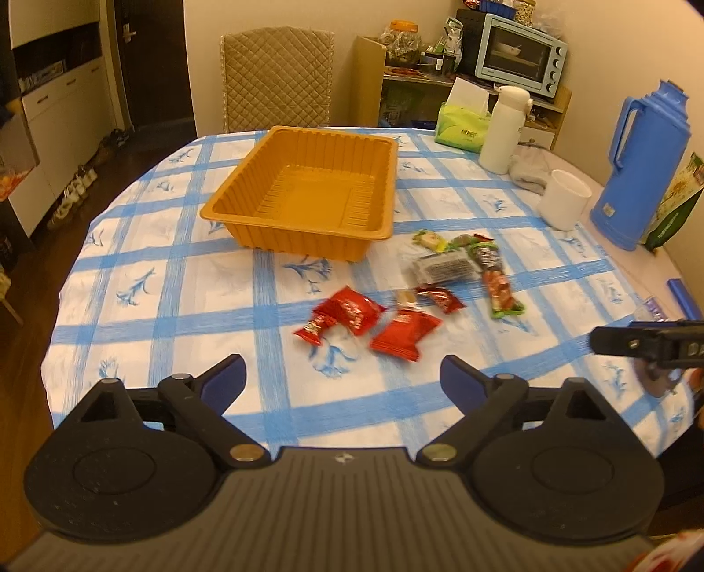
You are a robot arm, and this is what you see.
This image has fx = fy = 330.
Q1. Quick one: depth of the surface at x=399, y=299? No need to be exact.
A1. 345 millimeters

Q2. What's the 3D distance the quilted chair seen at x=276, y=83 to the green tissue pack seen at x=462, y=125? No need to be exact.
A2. 794 millimeters

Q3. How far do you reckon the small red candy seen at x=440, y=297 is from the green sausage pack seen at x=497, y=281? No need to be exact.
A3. 81 millimeters

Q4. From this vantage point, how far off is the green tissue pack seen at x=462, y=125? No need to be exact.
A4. 626 millimeters

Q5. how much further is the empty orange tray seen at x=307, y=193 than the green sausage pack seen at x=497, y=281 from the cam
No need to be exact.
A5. 131 millimeters

